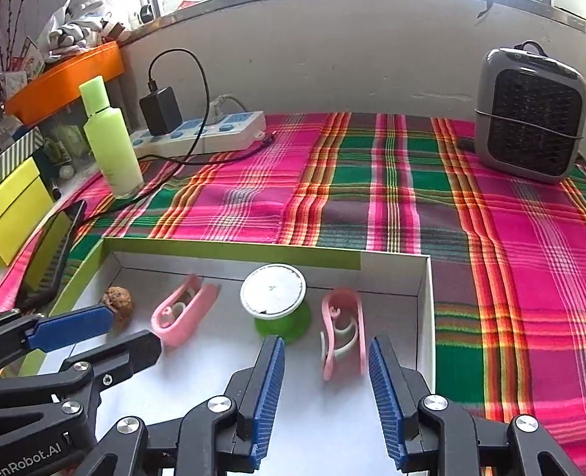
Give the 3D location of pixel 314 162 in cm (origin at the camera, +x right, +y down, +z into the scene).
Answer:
(2.1, -7.9, 32.0)

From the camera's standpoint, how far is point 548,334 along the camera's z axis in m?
0.13

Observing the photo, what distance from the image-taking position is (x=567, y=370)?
114 mm

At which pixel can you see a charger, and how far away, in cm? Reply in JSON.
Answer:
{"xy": [161, 111], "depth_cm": 39.1}

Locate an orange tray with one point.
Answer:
(64,80)

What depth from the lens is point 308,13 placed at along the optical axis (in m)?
0.40

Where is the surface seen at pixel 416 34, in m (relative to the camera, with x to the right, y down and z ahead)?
(0.179, -0.323, 0.378)

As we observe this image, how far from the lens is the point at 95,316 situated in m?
0.15

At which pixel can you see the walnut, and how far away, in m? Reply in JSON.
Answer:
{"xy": [120, 301], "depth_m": 0.183}

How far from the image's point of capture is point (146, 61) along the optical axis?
1.671 feet

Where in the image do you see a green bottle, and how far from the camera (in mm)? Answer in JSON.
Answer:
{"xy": [111, 145], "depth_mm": 303}

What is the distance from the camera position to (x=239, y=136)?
36.1 cm

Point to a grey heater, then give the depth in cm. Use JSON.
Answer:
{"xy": [530, 123], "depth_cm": 21.6}

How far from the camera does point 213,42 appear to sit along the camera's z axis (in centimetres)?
46.8

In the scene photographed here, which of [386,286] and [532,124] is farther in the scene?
[532,124]

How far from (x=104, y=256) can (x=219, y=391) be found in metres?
0.15

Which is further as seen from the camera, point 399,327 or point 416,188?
point 416,188

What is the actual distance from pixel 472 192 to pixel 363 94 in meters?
0.30

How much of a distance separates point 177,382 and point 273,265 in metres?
0.09

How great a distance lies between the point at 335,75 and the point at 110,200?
388 millimetres

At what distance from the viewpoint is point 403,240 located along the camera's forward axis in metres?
0.21

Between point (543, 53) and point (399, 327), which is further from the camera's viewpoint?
point (543, 53)
